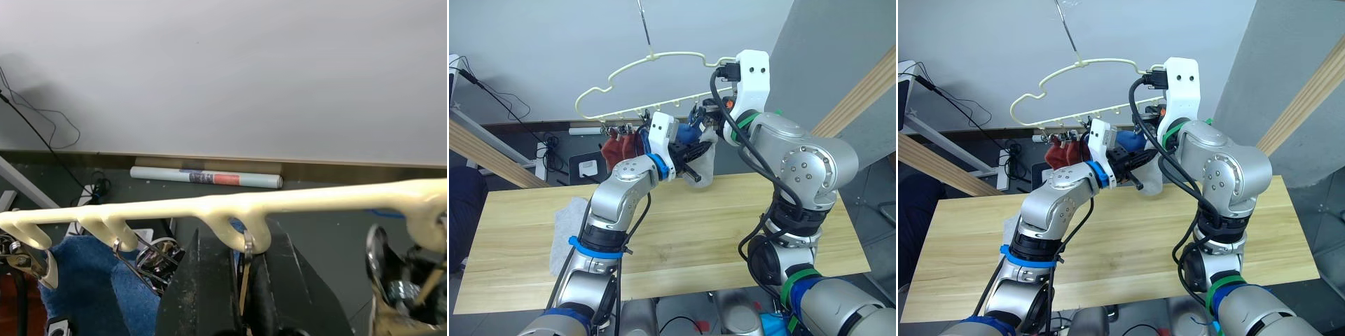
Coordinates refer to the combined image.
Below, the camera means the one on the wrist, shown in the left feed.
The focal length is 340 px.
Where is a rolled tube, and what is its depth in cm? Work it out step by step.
Pixel: (206, 175)
Edge pixels: (130, 173), (282, 182)
Apparent size = √((282 − 130)² + (182 − 173)²) = 152 px
Actual size ≈ 59.6 cm
Distance = focal length × actual size ÷ apparent size = 340 × 59.6 ÷ 152 = 133.3 cm
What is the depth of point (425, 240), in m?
0.069
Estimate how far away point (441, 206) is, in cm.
6.3
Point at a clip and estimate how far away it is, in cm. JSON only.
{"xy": [246, 244], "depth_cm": 7.3}
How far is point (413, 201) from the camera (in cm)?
6.3
